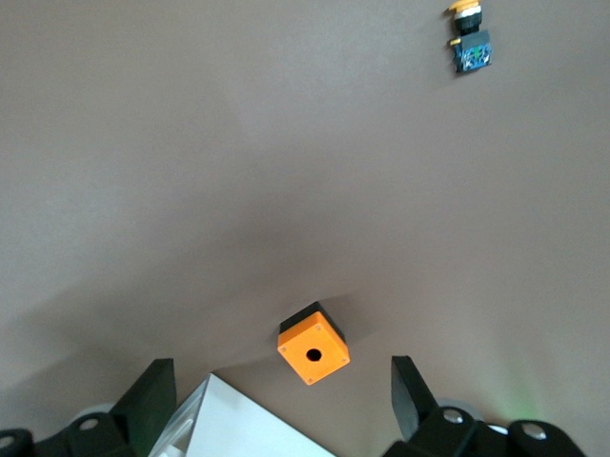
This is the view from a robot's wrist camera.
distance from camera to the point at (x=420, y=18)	44.1 centimetres.
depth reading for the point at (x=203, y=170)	49.5 centimetres.
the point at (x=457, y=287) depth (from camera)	55.2 centimetres.
